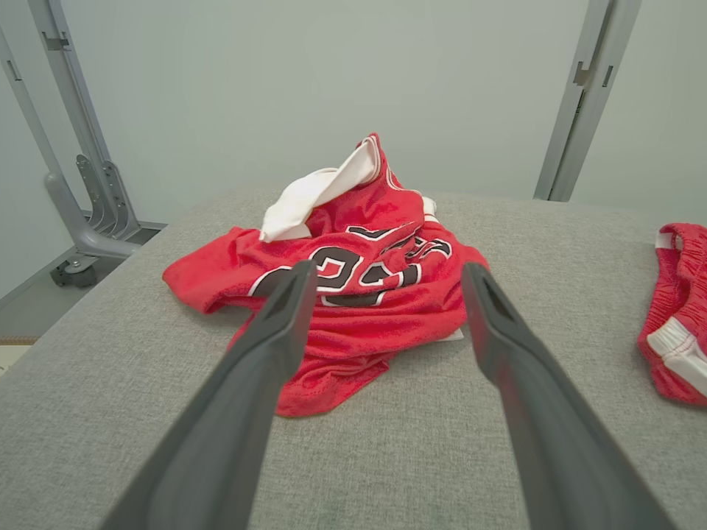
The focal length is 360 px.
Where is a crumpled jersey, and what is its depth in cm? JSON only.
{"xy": [348, 294], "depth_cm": 22.1}
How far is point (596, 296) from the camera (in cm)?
28.4
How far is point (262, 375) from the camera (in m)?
0.072
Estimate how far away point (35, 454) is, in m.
0.185
